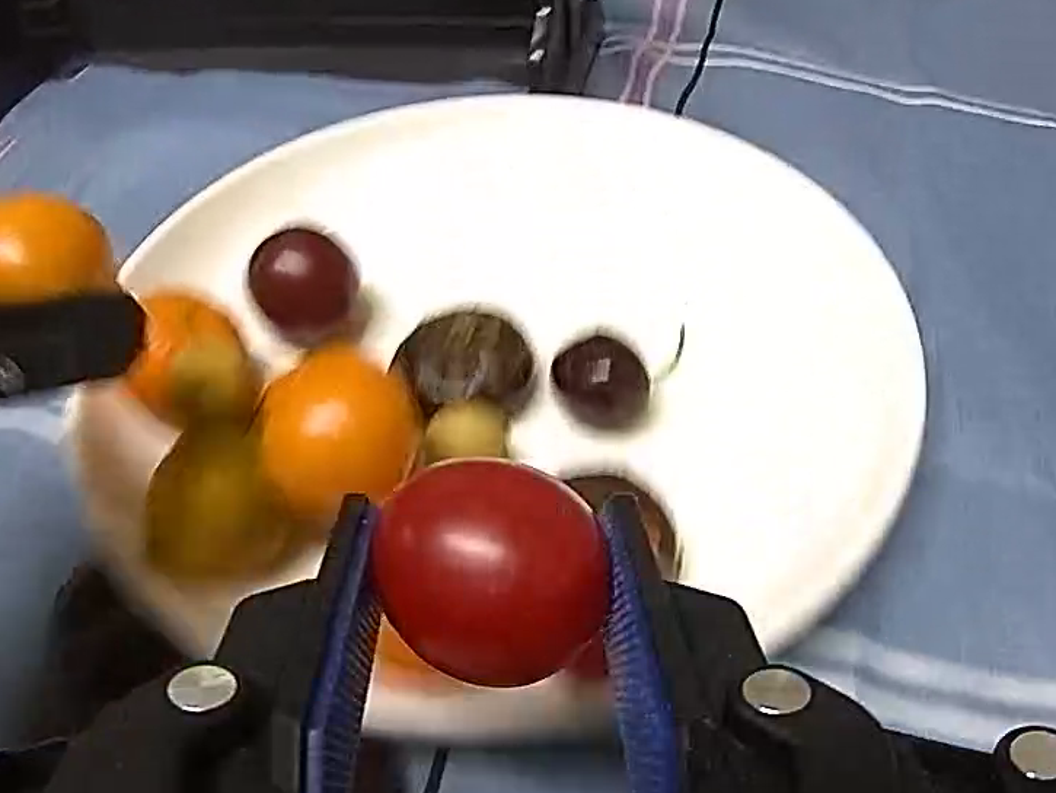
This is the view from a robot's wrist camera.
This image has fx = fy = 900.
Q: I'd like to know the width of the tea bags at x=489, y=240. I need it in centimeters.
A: Tea bags not found.
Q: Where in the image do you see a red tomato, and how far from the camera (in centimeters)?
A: x=491, y=572, 10.0 cm
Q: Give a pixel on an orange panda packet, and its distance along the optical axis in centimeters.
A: Not found.
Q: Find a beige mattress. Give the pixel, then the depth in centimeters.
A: Beige mattress not found.
